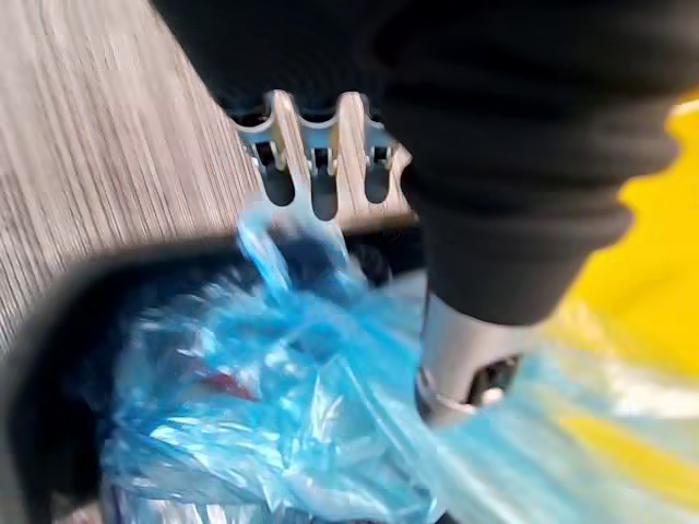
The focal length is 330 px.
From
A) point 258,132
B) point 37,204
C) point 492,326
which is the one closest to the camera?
point 492,326

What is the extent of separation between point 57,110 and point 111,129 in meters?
0.059

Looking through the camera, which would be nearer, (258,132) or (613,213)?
(613,213)

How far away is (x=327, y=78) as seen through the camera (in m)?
0.064

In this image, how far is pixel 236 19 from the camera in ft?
0.188

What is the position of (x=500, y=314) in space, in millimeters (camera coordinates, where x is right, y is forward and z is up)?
(27, 63, -8)

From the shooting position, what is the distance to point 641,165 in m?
0.049

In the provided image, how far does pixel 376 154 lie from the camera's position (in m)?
0.151

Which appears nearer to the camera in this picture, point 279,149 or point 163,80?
point 279,149

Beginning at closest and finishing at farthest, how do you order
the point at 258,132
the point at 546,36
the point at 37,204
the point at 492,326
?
the point at 546,36 < the point at 492,326 < the point at 258,132 < the point at 37,204

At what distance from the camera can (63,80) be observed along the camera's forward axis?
16.86 inches

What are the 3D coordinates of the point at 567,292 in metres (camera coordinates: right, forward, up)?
(0.041, 0.065, -0.004)

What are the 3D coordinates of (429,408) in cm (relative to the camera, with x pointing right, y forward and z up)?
(1.8, 8.7, -3.6)

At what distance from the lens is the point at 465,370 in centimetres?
7.3

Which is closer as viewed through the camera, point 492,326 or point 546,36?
point 546,36

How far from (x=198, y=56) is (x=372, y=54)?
3.7 centimetres

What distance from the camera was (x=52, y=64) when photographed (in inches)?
16.58

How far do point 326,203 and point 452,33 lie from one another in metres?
0.130

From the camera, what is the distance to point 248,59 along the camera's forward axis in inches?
2.52

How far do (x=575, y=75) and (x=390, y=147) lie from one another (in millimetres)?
106

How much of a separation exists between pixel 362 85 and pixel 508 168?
32 mm

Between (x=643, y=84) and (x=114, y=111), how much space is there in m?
0.601

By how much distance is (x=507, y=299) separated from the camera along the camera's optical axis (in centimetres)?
6.1
